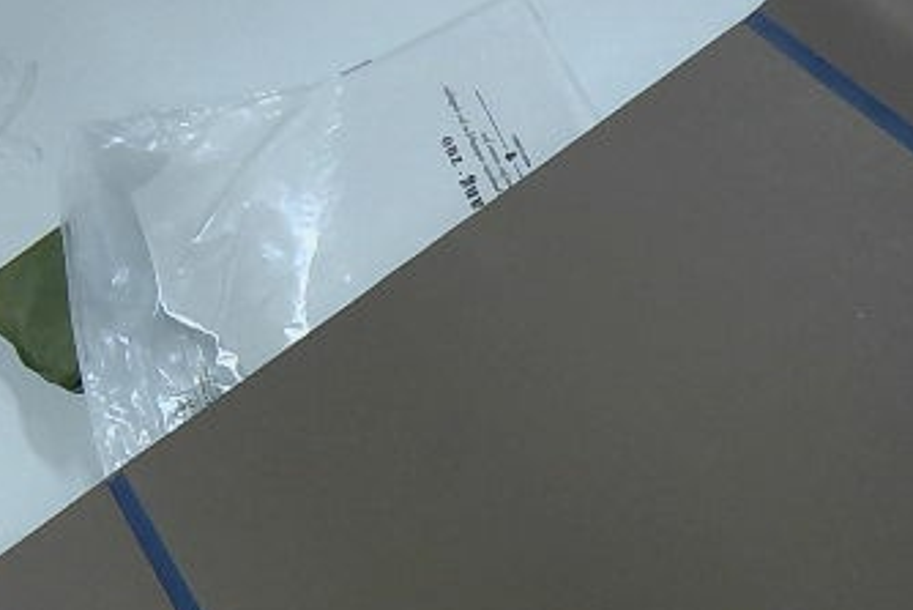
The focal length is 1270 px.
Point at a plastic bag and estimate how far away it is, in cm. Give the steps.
Position in the image: (228, 222)
Endpoints: (75, 316), (524, 4)
Apparent size = sqrt((524 - 75)^2 + (316 - 4)^2) = 547 px
Physical size: about 36.1 cm
Depth = focal length * physical size / apparent size = 1270 * 36.1 / 547 = 83.8 cm
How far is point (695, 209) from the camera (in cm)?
61.3
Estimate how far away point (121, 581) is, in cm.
59.5
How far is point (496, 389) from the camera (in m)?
0.59
